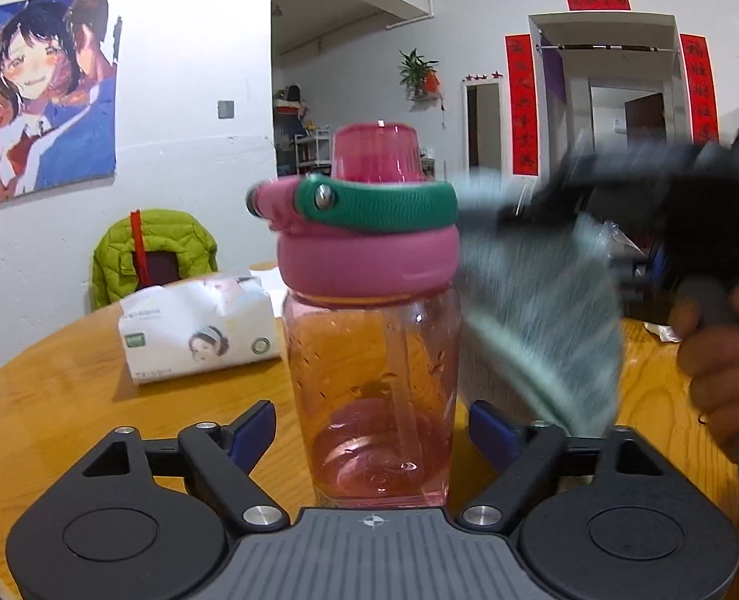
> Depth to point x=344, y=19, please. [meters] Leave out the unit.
2.87
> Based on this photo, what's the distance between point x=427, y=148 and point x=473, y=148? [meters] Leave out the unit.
0.40
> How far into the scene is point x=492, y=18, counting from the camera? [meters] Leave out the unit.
2.16
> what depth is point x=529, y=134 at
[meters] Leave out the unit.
2.35
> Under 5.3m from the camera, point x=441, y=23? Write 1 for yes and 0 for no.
1
